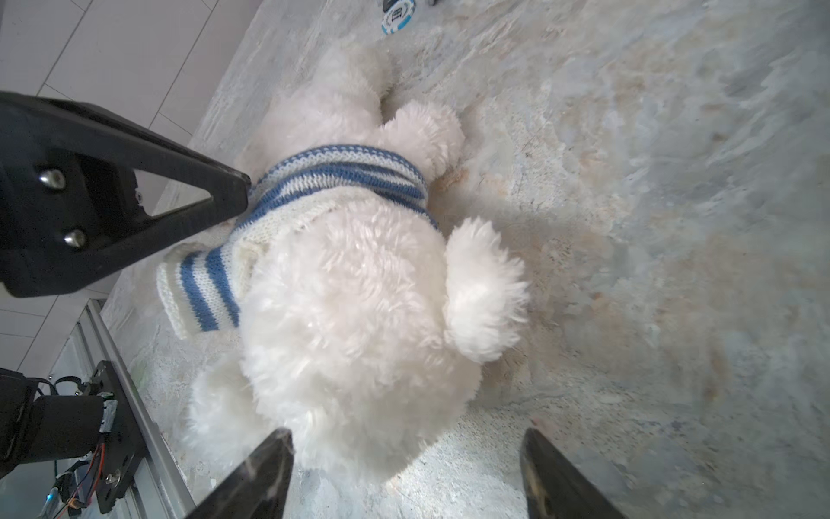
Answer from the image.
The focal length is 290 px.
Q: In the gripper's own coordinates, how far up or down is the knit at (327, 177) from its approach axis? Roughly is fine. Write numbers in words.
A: Six centimetres up.
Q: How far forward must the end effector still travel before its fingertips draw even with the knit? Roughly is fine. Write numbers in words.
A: Nine centimetres.
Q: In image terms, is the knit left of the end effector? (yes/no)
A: Yes.
